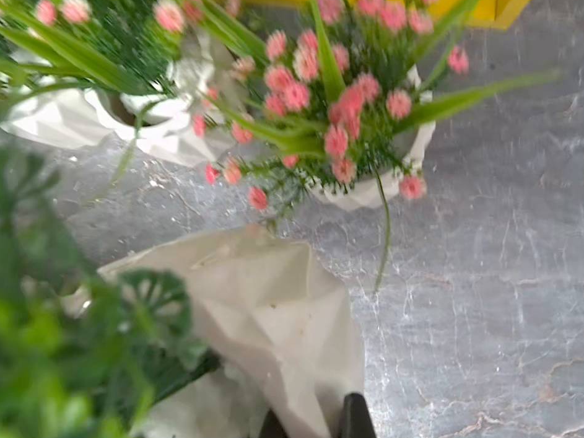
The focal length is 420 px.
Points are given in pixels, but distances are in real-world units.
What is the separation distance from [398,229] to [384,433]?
0.136 m

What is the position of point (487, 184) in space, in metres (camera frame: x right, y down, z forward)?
(0.143, -0.024, 0.297)

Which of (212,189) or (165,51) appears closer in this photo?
(165,51)

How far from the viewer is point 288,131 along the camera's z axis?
16.0 centimetres

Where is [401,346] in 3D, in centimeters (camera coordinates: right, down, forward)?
(8.0, 8.5, 30.1)

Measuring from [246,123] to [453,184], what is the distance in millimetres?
198

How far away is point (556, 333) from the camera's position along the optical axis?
0.942ft

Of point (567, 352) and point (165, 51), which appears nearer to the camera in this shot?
point (165, 51)

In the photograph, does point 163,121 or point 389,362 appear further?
point 389,362

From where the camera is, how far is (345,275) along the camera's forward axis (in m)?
0.309

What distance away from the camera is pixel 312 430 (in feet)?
0.272

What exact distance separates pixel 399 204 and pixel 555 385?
15.7 centimetres

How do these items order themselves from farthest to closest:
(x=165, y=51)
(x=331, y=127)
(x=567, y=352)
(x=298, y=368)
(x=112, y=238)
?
(x=112, y=238) > (x=567, y=352) > (x=165, y=51) > (x=331, y=127) > (x=298, y=368)

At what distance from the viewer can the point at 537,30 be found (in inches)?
11.63

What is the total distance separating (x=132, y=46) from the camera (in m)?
0.197

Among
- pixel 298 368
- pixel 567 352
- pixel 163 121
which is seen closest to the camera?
pixel 298 368

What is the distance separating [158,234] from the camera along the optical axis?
13.04 inches

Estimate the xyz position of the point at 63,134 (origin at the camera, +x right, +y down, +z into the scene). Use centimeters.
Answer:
(-16.3, -5.7, 30.1)

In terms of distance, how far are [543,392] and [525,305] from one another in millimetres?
56

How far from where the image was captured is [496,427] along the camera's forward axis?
0.290 m

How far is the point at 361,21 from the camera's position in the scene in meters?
0.158

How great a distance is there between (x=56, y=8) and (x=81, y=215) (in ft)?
0.632

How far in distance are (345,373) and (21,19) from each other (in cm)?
19.0
